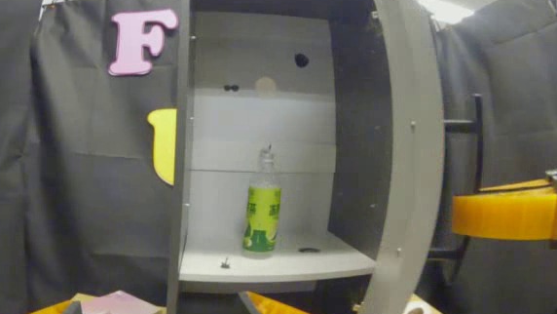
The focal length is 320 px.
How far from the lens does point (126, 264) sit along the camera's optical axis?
0.989m

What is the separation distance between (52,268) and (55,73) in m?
0.933

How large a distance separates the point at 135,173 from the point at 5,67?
718mm

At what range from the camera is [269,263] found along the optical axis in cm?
58.7

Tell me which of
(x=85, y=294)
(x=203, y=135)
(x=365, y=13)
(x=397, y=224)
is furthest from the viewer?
(x=85, y=294)

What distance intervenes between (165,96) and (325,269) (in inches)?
36.67

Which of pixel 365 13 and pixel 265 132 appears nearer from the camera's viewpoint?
pixel 365 13

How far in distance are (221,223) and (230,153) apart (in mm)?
209

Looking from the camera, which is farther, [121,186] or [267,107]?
[121,186]

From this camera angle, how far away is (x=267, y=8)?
2.430 feet

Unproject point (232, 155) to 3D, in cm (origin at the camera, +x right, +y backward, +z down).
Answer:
(-11.8, -79.3, -0.4)

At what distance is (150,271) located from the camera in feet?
3.312

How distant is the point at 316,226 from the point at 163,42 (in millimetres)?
984

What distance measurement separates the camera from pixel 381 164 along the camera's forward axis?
61.2cm

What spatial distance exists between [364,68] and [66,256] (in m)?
1.214

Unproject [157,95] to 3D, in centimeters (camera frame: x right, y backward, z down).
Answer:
(-46.3, -112.0, -27.6)

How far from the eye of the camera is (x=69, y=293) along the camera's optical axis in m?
0.941

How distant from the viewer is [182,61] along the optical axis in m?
0.461

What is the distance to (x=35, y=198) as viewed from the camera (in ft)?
2.993

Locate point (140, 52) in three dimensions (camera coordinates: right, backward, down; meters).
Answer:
(-0.540, -1.117, -0.495)

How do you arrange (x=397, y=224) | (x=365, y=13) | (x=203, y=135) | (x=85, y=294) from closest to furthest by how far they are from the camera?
(x=397, y=224), (x=365, y=13), (x=203, y=135), (x=85, y=294)

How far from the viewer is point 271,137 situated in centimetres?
81.8

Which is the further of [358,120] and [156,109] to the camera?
[156,109]
